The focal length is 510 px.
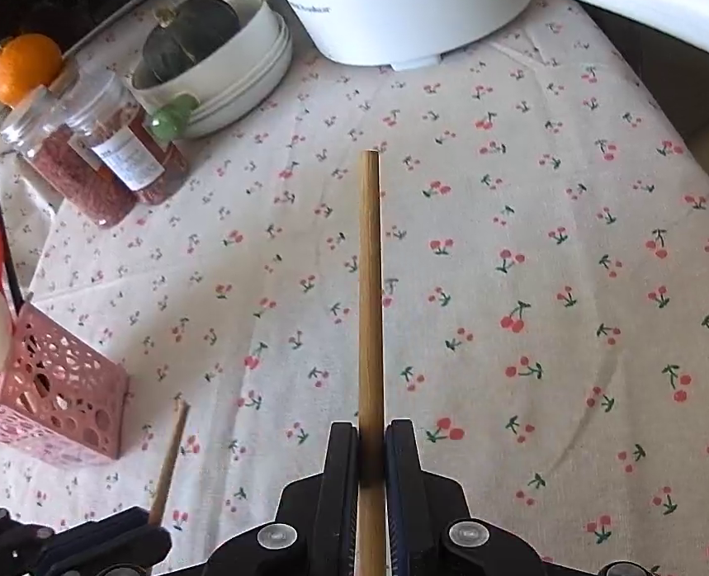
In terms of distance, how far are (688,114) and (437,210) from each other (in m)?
0.484

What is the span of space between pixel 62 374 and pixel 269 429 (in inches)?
5.50

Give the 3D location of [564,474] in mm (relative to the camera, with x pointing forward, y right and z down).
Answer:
(190, 88, 78)

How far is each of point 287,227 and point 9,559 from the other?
0.264 metres

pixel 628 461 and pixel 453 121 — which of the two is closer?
pixel 628 461

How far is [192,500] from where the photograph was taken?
0.256 m

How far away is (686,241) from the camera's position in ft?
0.723

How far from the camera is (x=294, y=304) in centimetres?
30.5

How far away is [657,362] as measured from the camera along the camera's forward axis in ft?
0.647

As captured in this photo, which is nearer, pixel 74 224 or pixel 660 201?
pixel 660 201

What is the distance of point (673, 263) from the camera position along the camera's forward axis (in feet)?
0.716

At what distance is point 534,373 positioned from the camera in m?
0.222

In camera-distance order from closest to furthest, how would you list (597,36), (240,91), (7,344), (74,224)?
(7,344)
(597,36)
(240,91)
(74,224)

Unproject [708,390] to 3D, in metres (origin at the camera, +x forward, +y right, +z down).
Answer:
(0.178, 0.153, 0.043)

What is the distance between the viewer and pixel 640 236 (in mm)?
234

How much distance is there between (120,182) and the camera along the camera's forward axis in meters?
0.432

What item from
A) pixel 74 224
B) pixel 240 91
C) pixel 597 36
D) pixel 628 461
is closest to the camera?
pixel 628 461

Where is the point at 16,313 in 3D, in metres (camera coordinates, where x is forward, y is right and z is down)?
(0.255, -0.202, 0.013)

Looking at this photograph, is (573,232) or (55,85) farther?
(55,85)

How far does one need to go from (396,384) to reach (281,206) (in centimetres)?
16.9

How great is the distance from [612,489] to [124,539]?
0.198m

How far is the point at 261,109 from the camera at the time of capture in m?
0.445

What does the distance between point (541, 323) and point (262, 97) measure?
1.088 ft
